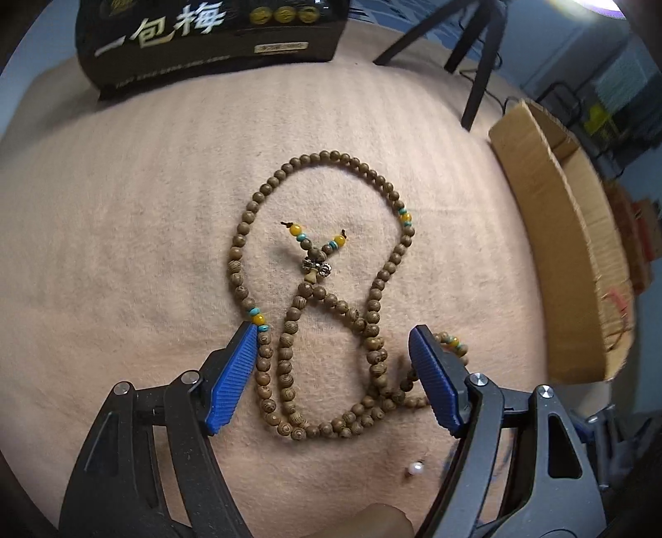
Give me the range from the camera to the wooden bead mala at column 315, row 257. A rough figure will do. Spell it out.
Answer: Twelve centimetres.
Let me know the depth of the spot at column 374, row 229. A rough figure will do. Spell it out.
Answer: Fourteen centimetres.
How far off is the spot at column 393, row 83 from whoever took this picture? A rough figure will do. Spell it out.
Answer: Twenty centimetres.
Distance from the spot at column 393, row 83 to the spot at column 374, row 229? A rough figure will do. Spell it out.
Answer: Seventeen centimetres.
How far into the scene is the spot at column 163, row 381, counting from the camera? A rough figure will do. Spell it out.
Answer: Ten centimetres.
